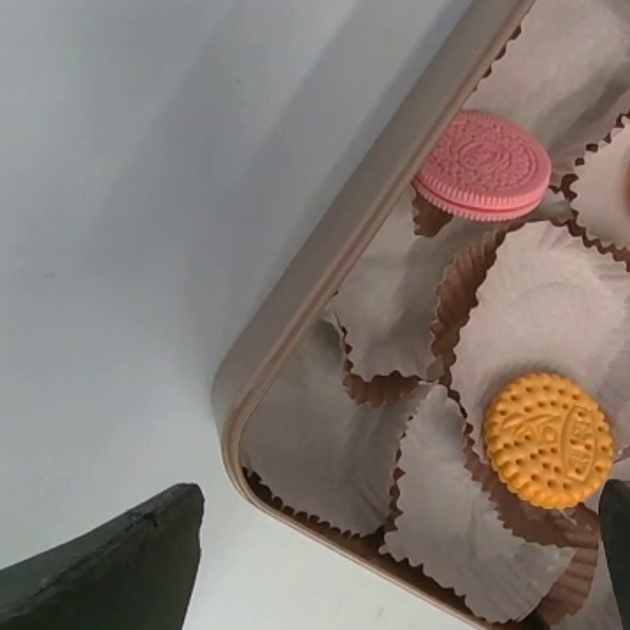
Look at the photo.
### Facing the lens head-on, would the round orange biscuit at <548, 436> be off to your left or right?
Left

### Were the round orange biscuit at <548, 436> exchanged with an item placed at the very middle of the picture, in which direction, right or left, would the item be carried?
Right

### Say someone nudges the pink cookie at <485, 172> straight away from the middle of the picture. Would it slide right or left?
Right

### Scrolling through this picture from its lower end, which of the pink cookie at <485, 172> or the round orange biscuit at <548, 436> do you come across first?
The round orange biscuit

